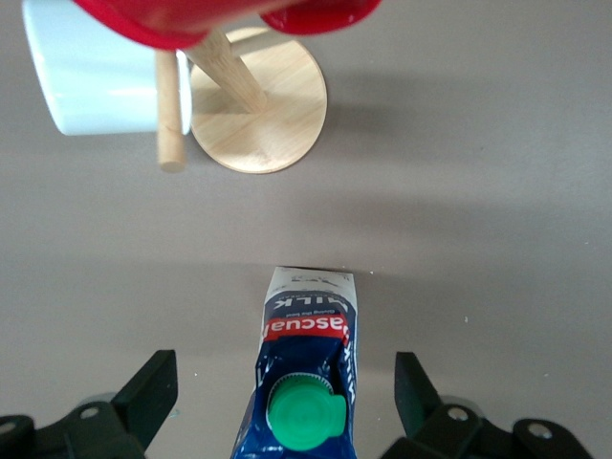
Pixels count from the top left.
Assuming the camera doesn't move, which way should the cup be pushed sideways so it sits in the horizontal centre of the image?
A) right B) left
A) right
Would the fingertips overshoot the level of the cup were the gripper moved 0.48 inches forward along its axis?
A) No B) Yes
A) No
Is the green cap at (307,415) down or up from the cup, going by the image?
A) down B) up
A) down
